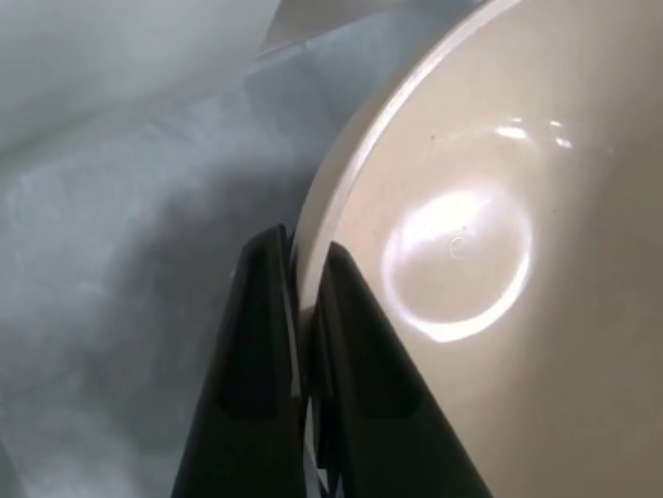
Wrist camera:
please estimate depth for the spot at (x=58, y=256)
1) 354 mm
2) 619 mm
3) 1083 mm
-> 2)
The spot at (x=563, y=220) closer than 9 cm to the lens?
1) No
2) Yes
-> 1)
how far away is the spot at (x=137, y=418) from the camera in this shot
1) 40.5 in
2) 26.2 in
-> 2)
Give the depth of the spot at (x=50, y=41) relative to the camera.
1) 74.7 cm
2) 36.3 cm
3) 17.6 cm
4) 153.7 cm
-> 2)
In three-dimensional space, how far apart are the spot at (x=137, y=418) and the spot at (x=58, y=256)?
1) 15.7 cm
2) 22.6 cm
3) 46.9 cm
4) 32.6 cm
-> 2)
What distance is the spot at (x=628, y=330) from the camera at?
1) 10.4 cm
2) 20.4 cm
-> 2)
